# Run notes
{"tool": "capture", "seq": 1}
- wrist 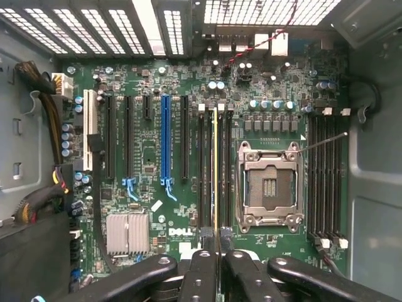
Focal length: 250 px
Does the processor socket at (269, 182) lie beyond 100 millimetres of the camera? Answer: Yes.
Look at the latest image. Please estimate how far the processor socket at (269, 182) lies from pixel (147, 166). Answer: Approximately 138 millimetres.
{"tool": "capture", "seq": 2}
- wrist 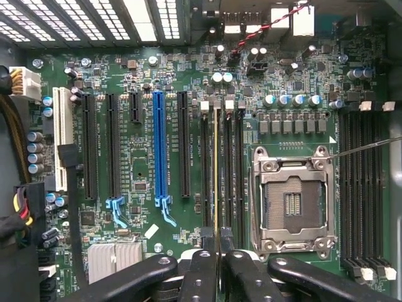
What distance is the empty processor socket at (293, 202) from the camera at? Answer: Approximately 221 millimetres.
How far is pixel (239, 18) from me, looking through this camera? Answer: Approximately 203 millimetres.
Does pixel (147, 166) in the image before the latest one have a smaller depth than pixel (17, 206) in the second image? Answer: No.
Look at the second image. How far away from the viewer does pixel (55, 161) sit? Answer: Approximately 202 millimetres.
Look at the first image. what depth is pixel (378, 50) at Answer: Approximately 234 millimetres.
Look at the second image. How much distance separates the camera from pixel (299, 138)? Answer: Approximately 222 millimetres.
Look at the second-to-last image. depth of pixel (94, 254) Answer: Approximately 277 millimetres.
